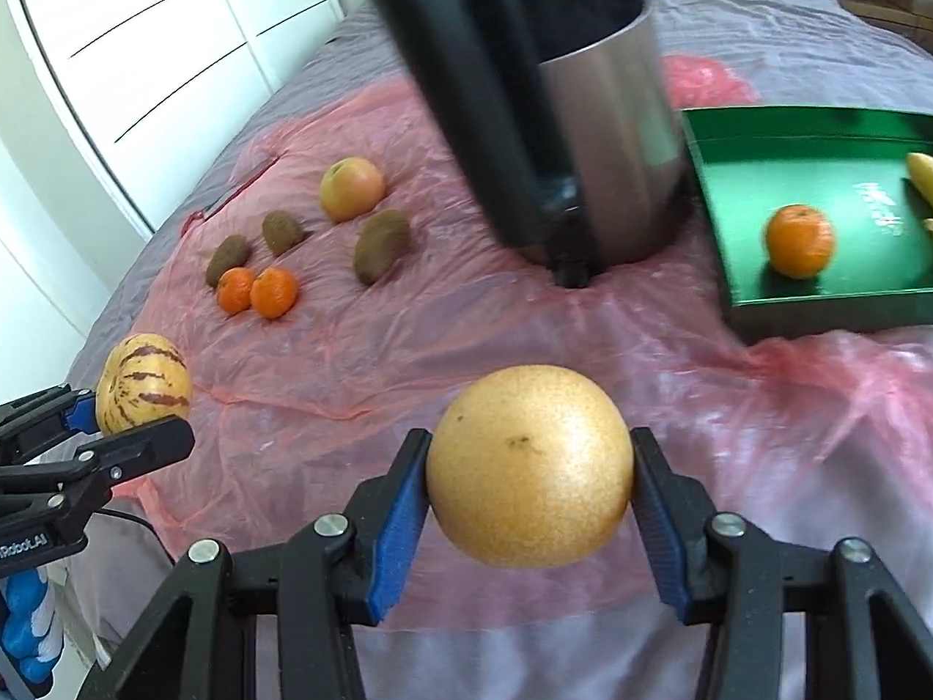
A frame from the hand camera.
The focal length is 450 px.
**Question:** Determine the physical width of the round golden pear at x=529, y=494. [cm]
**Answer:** 4.7 cm

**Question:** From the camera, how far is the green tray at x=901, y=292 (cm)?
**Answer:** 17.1 cm

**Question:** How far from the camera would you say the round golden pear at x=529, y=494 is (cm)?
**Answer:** 8.6 cm

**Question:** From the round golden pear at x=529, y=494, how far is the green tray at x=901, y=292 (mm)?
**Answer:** 213 mm

